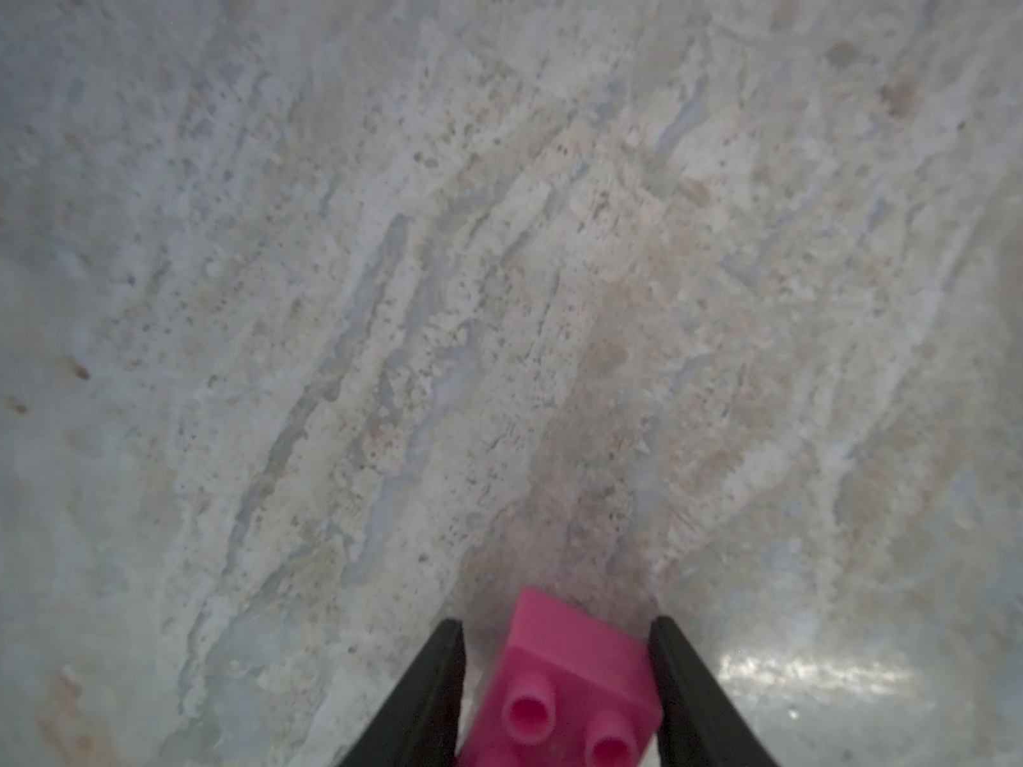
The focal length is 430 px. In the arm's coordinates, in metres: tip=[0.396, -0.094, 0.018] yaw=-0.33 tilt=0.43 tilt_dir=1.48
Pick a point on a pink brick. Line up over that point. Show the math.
Pink brick: pixel (568, 704)
Where the gripper would land: (558, 633)
Offset right in the picture ≈ 0.004 m
Offset up in the picture ≈ -0.002 m
Picture right, in the arm's axes = (cos(yaw), sin(yaw)) = (cos(-0.33), sin(-0.33)) = (0.946, -0.324)
Picture up, in the arm's axes = (-sin(yaw), cos(yaw)) = (0.324, 0.946)
Move = offset right * picture right + offset up * picture up = 0.004 * (0.946, -0.324) + (-0.002) * (0.324, 0.946) = (0.003, -0.003) m
New position = tip + move = (0.396, -0.094) + (0.003, -0.003) = (0.399, -0.097) m
Distance to move = sqrt(0.003^2 + (-0.003)^2) = 0.004 m
Lined up already (within 0.02 m)? 0.004 < 0.02, so yes
